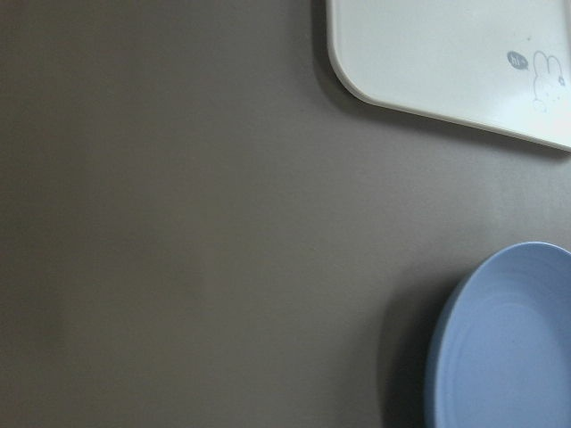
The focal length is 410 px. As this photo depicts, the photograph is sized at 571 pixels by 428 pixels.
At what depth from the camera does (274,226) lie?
24.7cm

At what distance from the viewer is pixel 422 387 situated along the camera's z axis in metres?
0.276

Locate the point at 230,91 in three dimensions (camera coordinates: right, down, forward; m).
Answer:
(-0.033, -0.075, 0.248)

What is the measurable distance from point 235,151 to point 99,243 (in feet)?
0.294

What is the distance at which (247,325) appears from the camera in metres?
0.231

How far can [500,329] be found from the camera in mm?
309

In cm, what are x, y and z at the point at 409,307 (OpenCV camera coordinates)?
(8.3, 6.1, 28.1)

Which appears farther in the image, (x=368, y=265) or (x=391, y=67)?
(x=391, y=67)

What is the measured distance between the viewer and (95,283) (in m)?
0.202

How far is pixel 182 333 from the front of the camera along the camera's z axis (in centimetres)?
21.6

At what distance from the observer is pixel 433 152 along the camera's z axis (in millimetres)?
312

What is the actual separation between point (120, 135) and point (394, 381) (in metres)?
0.222

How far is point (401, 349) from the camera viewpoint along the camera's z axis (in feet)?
0.896

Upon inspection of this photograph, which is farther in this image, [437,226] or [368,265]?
[437,226]

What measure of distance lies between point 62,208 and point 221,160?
85mm

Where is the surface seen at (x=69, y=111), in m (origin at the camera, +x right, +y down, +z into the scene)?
(-0.109, -0.053, 0.208)

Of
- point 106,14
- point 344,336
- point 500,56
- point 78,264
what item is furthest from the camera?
point 500,56

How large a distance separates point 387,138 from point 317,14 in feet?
0.321

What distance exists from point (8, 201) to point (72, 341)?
0.072 meters

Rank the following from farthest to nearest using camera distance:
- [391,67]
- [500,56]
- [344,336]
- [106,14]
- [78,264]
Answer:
1. [500,56]
2. [391,67]
3. [344,336]
4. [106,14]
5. [78,264]

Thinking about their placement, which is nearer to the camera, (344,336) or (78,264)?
(78,264)

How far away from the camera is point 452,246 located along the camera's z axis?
30.6 cm

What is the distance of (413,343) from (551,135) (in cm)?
24.2
